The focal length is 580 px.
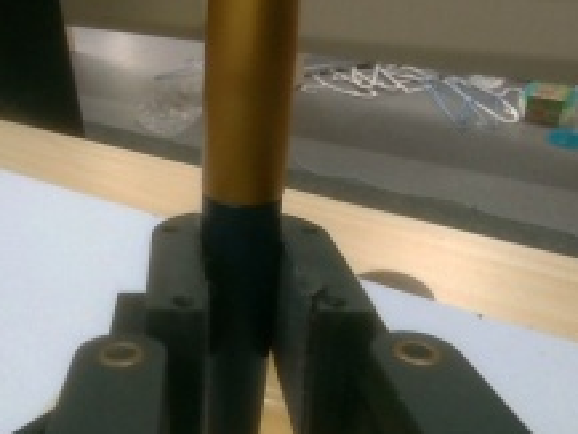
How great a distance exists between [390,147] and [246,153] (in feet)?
5.835

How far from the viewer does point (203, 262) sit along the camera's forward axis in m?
0.080

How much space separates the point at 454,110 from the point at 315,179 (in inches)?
24.17

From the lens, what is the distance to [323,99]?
2.104 metres

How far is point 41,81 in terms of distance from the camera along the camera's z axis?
136.5 cm

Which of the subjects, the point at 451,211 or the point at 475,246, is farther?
the point at 451,211

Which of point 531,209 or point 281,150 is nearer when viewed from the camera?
point 281,150

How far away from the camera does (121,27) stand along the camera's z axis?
1.779 meters

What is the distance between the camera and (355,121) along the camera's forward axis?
6.468 feet

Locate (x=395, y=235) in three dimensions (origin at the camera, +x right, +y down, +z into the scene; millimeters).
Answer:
(65, 12, 387)

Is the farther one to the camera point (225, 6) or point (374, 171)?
point (374, 171)

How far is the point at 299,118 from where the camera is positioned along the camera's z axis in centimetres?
199.1

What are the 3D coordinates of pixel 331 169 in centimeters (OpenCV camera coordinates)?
(11.5, -13.8, 172.4)

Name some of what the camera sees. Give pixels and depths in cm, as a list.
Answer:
- makeup brush [251,75]: 7.1 cm

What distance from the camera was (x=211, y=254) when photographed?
8.1 cm

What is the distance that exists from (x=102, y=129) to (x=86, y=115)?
0.432 ft

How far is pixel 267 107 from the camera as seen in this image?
7.3 centimetres

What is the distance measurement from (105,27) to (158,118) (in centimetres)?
34.9
